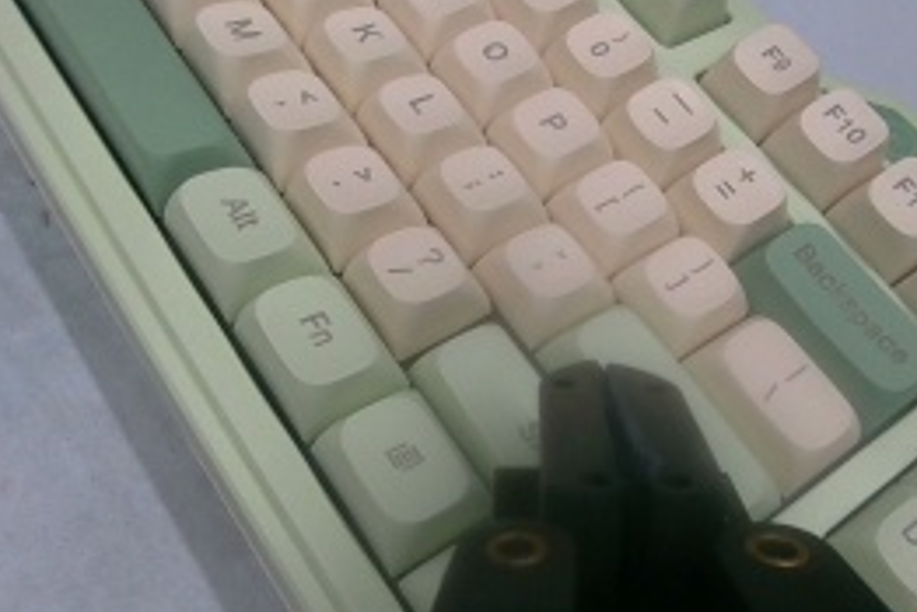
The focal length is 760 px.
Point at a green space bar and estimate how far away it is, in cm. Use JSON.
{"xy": [162, 127], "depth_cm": 12.1}
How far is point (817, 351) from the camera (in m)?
0.124
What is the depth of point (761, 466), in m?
0.115
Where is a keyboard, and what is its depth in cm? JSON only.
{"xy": [411, 194], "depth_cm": 12.9}
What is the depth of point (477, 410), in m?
0.109
